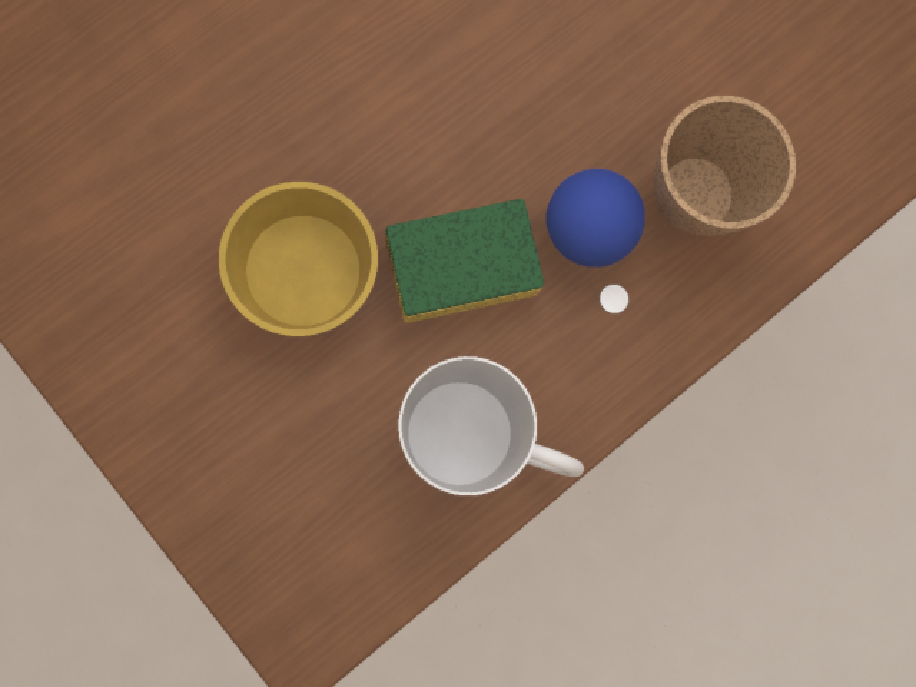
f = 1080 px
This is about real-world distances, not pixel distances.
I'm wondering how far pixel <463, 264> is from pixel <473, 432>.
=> 0.115 m.
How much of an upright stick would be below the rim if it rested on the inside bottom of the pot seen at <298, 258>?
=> 0.038 m.
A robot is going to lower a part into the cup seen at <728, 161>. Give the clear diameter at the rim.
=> 0.080 m.
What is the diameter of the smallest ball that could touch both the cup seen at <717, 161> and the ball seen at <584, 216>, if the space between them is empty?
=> 0.011 m.
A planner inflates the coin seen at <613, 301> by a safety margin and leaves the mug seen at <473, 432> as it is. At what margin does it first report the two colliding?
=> 0.097 m.
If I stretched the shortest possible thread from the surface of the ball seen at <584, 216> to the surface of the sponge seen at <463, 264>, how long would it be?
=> 0.011 m.
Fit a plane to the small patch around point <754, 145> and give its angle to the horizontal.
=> 79 degrees.
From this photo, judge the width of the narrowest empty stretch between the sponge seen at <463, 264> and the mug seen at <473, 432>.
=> 0.042 m.
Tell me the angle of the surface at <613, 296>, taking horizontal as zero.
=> 0 degrees.
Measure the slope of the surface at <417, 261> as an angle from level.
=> 0 degrees.
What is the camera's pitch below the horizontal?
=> 81 degrees.
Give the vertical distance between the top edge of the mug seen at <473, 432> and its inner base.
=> 0.078 m.
